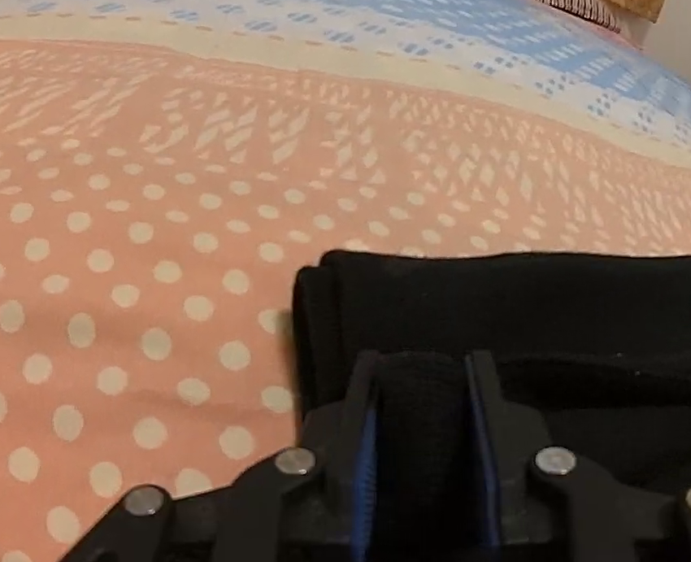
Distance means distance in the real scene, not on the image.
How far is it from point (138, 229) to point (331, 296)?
0.08 meters

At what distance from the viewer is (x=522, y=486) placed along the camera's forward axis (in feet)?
0.24

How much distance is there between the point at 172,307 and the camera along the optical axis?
0.482ft

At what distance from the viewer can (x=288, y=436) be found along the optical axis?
0.13 m

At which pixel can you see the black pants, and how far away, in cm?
[633, 326], 17.0 cm

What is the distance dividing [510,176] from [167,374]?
22.9 centimetres

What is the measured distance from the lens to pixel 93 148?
19.7 cm

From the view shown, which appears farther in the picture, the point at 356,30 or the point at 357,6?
the point at 357,6

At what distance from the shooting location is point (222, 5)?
406 mm

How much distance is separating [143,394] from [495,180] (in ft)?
0.73

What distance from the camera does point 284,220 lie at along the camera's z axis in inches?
7.62

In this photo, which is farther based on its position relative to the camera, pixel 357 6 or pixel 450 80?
pixel 357 6

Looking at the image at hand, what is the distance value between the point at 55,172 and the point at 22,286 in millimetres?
65

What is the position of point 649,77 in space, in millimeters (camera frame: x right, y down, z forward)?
(606, -408, 807)

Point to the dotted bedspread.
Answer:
(64, 215)

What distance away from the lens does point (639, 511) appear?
6.4 centimetres

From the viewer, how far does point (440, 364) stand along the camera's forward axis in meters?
0.11

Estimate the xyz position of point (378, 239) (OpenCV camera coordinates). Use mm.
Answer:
(13, -17, 201)

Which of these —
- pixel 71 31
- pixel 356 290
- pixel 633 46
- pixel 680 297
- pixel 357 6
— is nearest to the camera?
pixel 356 290
